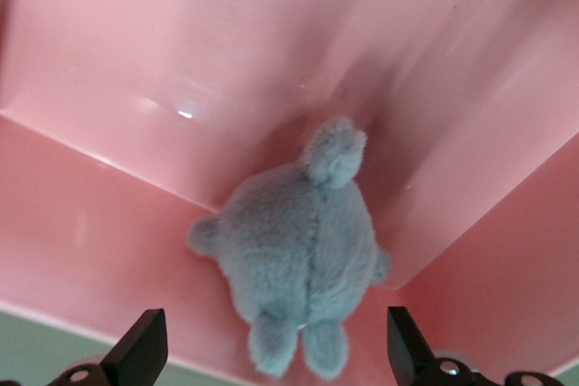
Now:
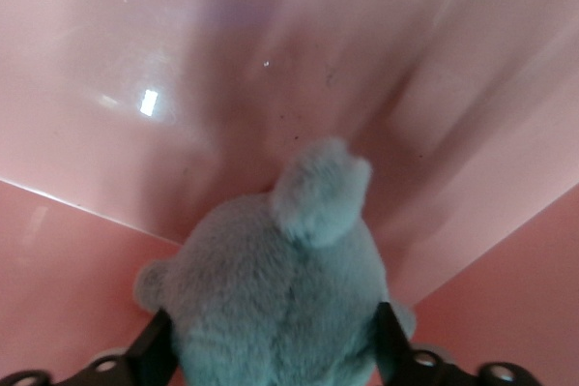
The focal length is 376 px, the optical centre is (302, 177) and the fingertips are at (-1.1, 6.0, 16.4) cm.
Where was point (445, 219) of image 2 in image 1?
[427, 201]
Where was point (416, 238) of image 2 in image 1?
[406, 217]
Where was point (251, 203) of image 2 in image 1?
[284, 167]
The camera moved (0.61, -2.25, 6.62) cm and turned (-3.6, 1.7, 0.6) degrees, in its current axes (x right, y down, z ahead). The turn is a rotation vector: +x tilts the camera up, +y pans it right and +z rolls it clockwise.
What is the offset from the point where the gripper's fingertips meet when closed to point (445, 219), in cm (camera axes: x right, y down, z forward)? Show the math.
Same point in image 1: (427, 201)
Lens distortion: small
With the camera's turn undone = (427, 201) rotated by (3.6, -1.7, -0.6) degrees = (415, 176)
Disparity in y = 176 − 219 = -43 px
Pixels from centre = 176 − 177 = -1 px
Depth = (focal length × move down − pixels from centre × move ahead) / disparity = (376 × (-2.25) − (-1) × 6.62) / (-43) = (-846 − (-6.62)) / (-43) = -839.38 / (-43) = 19.5 cm
Right of the camera = (x − centre x) × depth / focal length = (445 − 302) × 19.5 / 376 = 7.4 cm
Down from the camera = (y − centre y) × depth / focal length = (219 − 177) × 19.5 / 376 = 2.2 cm
From the fingertips = (right, down, depth) − fingertips = (7.4, 2.2, 19.5) − (-1.1, 6.0, 16.4) = (8.5, -3.8, 3.1) cm
If I closed now, would that point be between the fingertips? no
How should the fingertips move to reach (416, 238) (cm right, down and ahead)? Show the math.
Same point in image 1: (406, 217)
Lens distortion: small
With the camera's turn undone = (406, 217) rotated by (3.6, -1.7, -0.6) degrees = (394, 192)
Disparity in y = 192 − 238 = -46 px
Pixels from centre = 192 − 177 = 15 px
Depth = (focal length × move down − pixels from centre × move ahead) / disparity = (376 × (-2.25) − 15 × 6.62) / (-46) = (-846 − 99.3) / (-46) = -945.3 / (-46) = 20.6 cm
Right of the camera = (x − centre x) × depth / focal length = (416 − 302) × 20.6 / 376 = 6.2 cm
Down from the camera = (y − centre y) × depth / focal length = (238 − 177) × 20.6 / 376 = 3.3 cm
From the fingertips = (right, down, depth) − fingertips = (6.2, 3.3, 20.6) − (-1.1, 6.0, 16.4) = (7.3, -2.7, 4.2) cm
If I closed now, would that point be between the fingertips? no
